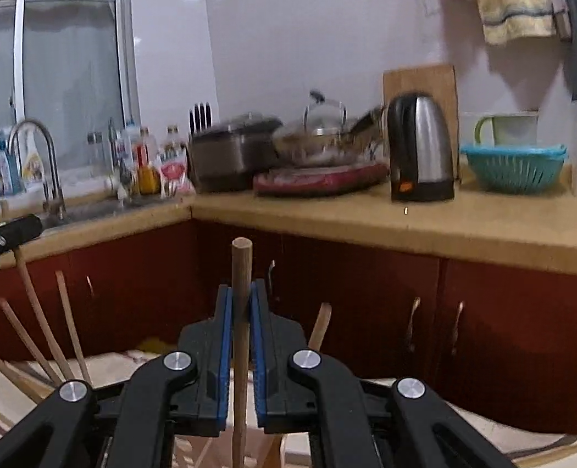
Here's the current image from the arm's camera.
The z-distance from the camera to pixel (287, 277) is 74.9 cm.
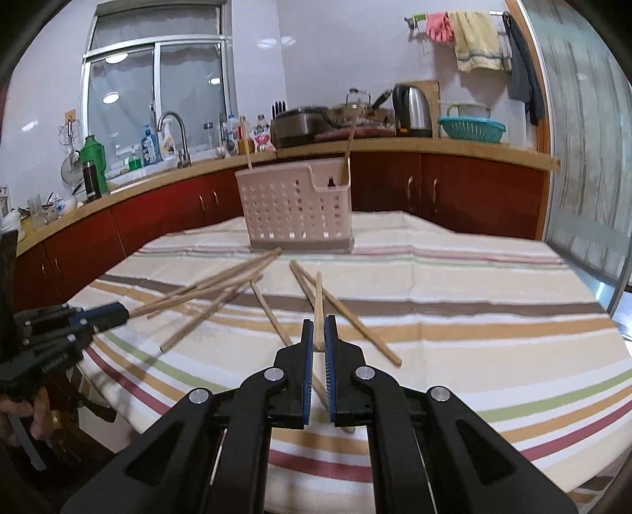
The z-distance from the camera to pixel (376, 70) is 101.9 cm.
